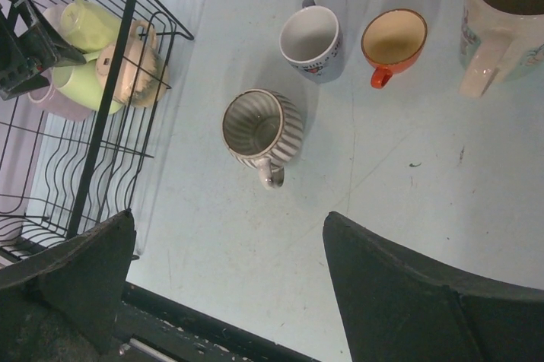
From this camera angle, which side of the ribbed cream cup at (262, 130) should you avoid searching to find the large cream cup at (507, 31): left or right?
left

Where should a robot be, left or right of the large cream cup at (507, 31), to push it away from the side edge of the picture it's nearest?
right

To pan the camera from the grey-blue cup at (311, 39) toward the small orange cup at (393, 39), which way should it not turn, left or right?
left

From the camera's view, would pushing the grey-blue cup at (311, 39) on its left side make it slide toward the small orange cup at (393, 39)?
yes

